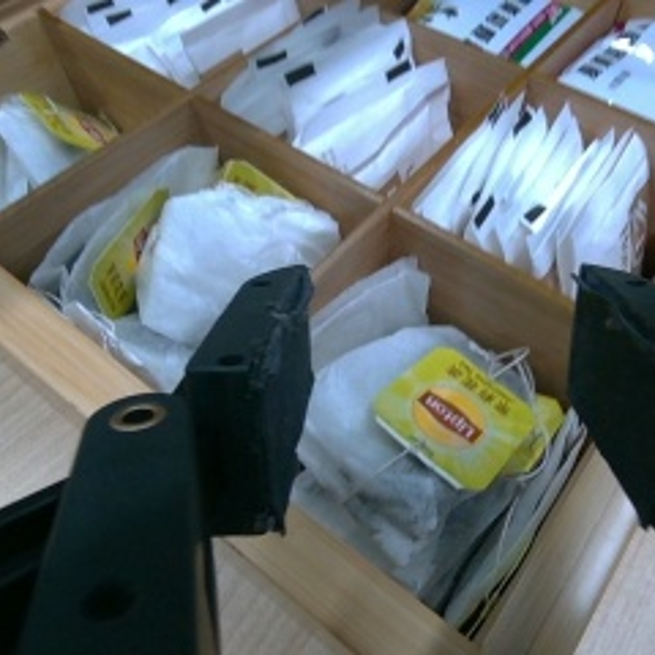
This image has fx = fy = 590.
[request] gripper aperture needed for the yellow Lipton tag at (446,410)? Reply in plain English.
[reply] A grasp on the yellow Lipton tag at (446,410) requires a jaw opening of about 28 mm.
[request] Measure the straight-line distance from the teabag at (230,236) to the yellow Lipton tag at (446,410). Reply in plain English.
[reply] The distance separating the teabag at (230,236) and the yellow Lipton tag at (446,410) is roughly 66 mm.
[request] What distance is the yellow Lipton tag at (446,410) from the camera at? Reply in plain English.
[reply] The depth at the yellow Lipton tag at (446,410) is 124 mm.
